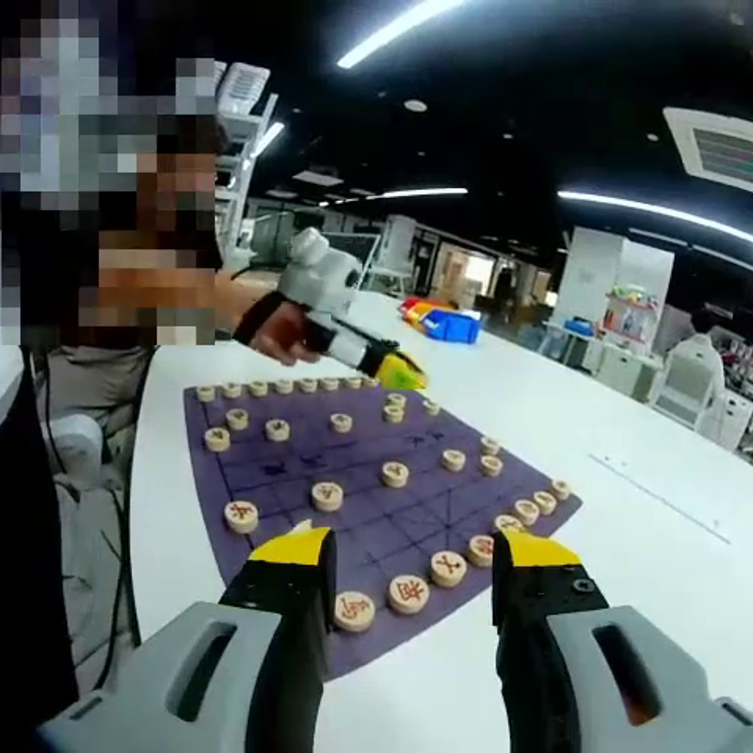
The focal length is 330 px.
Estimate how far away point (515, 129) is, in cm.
242.0
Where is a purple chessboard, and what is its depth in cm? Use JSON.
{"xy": [391, 529], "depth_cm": 25.7}
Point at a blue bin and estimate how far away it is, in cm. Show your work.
Pixel: (443, 325)
Edges: (423, 321), (479, 332)
Span in the image = √((479 − 423)² + (332 − 321)²) = 57 px
True span ≈ 18.6 cm
Distance from the camera = focal length × true span / span in the image = 330 × 18.6 / 57 = 107.7 cm
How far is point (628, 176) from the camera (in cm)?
238.5
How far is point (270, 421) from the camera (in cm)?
34.6
